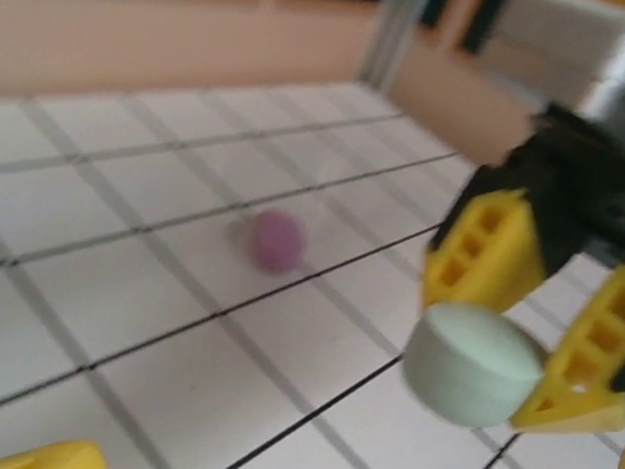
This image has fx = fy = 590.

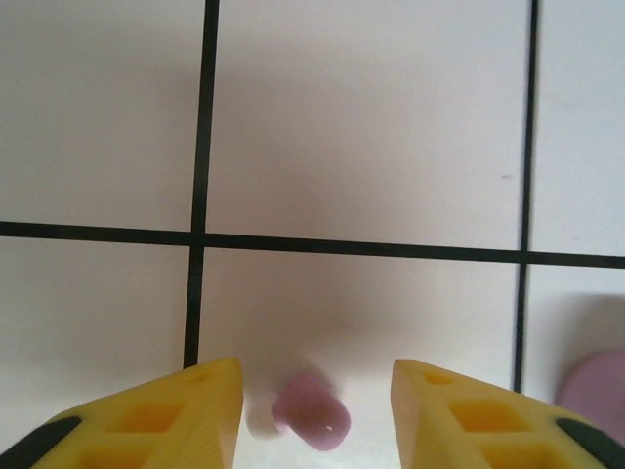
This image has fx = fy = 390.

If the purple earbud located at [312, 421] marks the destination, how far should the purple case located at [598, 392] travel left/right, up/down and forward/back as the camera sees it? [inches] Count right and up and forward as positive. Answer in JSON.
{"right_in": -3.6, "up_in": -0.1, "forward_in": -0.6}

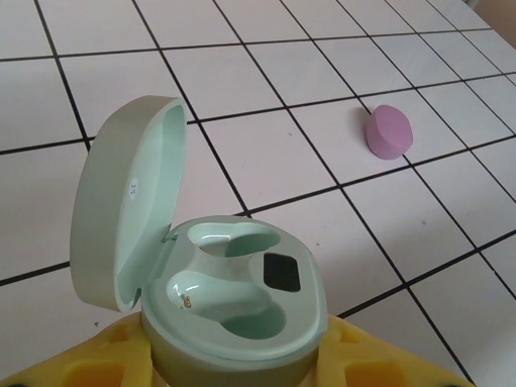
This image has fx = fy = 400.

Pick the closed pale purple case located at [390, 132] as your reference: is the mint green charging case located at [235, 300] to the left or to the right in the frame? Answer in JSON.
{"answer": "left"}

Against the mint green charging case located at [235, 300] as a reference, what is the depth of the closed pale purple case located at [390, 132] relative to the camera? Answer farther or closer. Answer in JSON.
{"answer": "farther"}

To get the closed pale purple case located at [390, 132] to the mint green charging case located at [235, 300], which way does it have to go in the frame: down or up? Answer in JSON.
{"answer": "down"}

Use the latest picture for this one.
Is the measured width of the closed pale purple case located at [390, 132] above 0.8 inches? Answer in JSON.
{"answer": true}

